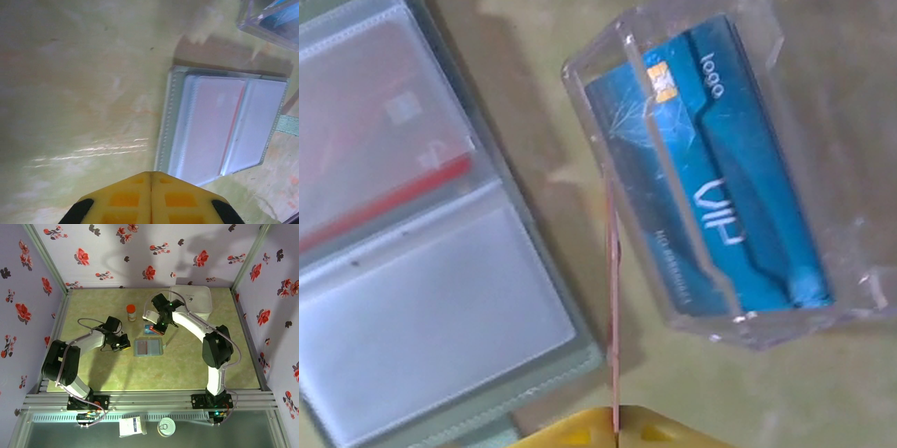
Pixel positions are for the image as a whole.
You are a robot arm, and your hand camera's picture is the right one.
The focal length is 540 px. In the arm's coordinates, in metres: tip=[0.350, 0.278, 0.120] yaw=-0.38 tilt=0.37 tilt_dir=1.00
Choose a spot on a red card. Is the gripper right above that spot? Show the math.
Red card: at (310, 154)
Going straight down, the gripper lands at: (593, 302)
Error right in the picture ≈ -0.092 m
Error up in the picture ≈ 0.056 m
Picture right, in the arm's axes = (cos(yaw), sin(yaw)) = (cos(-0.38), sin(-0.38)) = (0.929, -0.371)
Picture up, in the arm's axes = (-sin(yaw), cos(yaw)) = (0.371, 0.929)
Move = error right × picture right + error up × picture up = -0.092 × (0.929, -0.371) + 0.056 × (0.371, 0.929) = (-0.065, 0.086) m
New position = tip + move = (0.350, 0.278) + (-0.065, 0.086) = (0.285, 0.364) m
Distance to move = √((-0.065)² + 0.086²) = 0.108 m
Lined up (within 0.02 m)? 0.108 ≥ 0.02, so no
